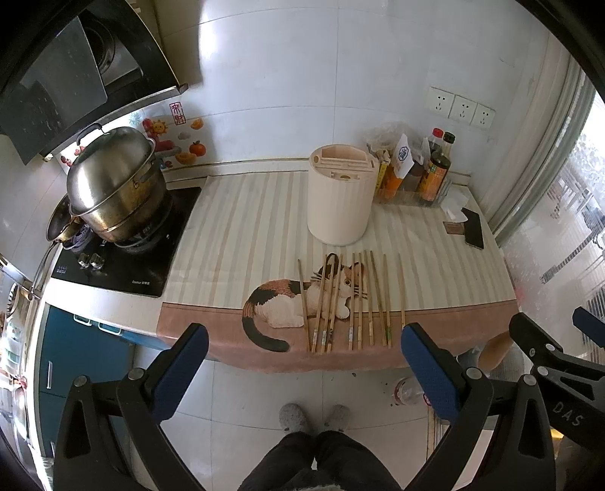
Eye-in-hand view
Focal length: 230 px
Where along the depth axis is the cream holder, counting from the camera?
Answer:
0.438 meters
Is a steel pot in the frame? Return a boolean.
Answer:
true
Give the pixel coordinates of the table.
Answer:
(234,234)
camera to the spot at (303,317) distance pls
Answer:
0.477 meters
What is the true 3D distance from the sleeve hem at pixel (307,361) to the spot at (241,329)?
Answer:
There isn't a sleeve hem in this view.
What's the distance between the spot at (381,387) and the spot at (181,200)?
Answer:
1.270 meters
